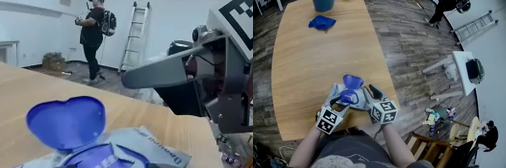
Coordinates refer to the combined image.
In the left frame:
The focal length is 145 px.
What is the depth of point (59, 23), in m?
3.574
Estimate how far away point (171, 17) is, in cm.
314.5
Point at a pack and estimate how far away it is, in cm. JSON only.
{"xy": [141, 146], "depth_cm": 18.5}
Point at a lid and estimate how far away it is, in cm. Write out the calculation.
Location: (65, 120)
Edge pixels: (31, 131), (105, 118)
Apparent span = sqrt((105 - 31)^2 + (131 - 118)^2) = 75 px
Physical span ≈ 9.7 cm
Depth = focal length * physical span / apparent span = 145 * 9.7 / 75 = 18.8 cm
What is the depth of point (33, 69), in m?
3.137
